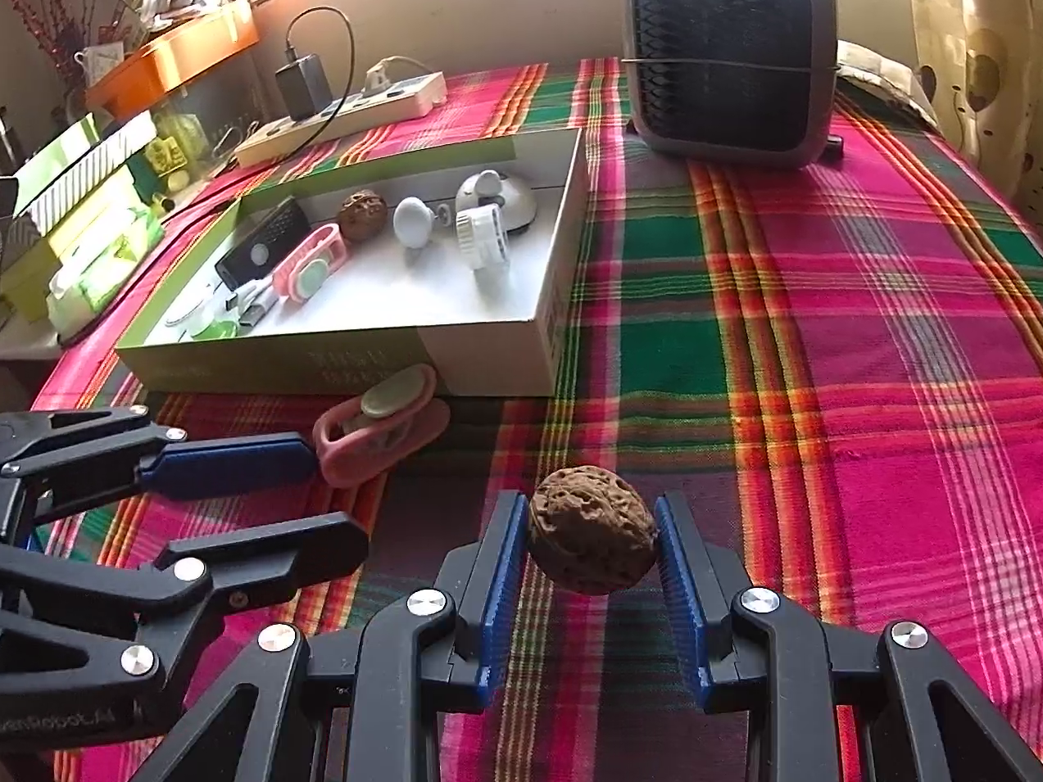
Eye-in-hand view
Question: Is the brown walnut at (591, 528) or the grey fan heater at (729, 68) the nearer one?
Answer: brown walnut

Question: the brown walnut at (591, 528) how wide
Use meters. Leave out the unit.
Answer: 0.028

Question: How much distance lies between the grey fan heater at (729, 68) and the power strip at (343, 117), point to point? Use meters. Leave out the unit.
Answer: 0.373

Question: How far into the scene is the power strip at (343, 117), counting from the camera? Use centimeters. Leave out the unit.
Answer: 40.0

